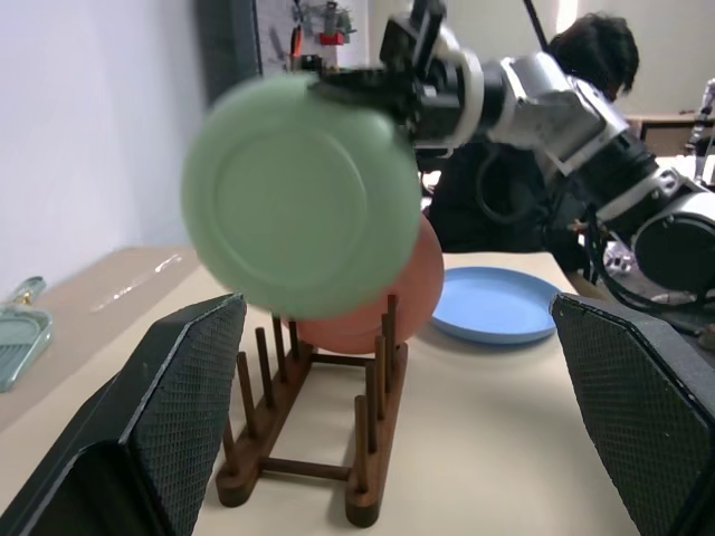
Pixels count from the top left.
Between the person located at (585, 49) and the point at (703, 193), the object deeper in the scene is the person located at (585, 49).
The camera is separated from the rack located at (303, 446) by 35.4 centimetres.
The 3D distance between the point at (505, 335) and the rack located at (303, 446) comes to 24.7 centimetres.
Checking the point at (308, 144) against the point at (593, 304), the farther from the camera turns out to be the point at (308, 144).
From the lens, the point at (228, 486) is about 30.5 centimetres away.
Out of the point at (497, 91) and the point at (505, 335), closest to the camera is the point at (497, 91).
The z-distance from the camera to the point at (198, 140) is 27.2 centimetres.
